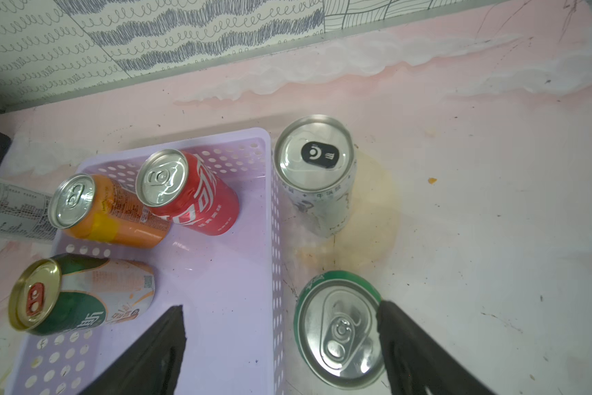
gripper-frame offset to the silver-white can seen at (315, 161): Right 0.022 m, then up 0.033 m, then forward 0.080 m.
closer object to fingertips the red can seen at (185, 194) vs the orange can seen at (96, 211): The red can.
the bright green can seen at (73, 291) distance to camera: 0.204 m.
